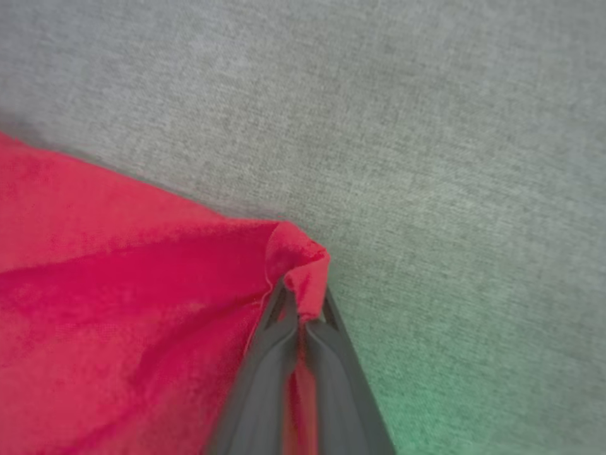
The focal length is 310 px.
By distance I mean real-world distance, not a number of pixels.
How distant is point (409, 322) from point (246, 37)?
0.112 metres

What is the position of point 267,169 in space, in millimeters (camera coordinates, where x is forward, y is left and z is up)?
(104, 12, 19)

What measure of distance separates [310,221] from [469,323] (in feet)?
0.196

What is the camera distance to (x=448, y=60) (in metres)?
0.110

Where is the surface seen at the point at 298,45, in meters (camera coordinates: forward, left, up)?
(0.110, 0.001, 0.064)

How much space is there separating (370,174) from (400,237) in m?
0.023

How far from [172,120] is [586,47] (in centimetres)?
15.5

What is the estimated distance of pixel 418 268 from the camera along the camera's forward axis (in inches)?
3.97

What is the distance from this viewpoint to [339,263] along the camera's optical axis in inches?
3.97

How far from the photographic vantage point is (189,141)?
4.15 inches

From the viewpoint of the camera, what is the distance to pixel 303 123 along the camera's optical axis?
0.349ft

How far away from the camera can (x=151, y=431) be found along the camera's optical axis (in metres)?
0.090

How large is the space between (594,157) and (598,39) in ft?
0.162

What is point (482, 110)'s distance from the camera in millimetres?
108

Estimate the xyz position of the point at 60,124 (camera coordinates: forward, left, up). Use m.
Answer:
(0.107, 0.086, 0.037)

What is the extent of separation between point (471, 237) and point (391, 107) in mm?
51

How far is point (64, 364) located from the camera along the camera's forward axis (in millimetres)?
92

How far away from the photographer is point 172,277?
95 mm

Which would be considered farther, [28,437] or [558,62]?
[558,62]
